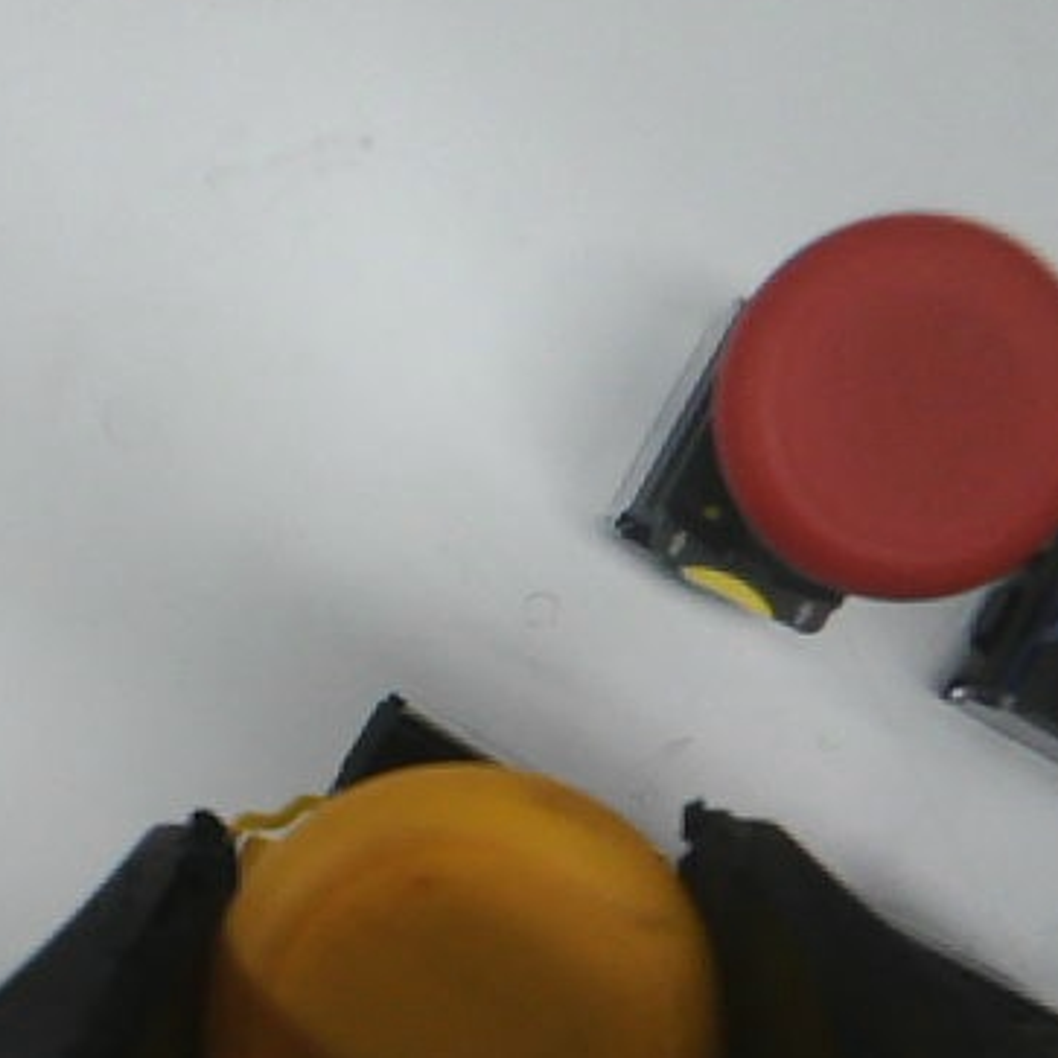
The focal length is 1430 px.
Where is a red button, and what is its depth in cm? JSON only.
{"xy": [910, 377], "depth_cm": 14.3}
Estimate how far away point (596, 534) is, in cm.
21.7
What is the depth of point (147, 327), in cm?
21.4
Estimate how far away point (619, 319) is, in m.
0.217
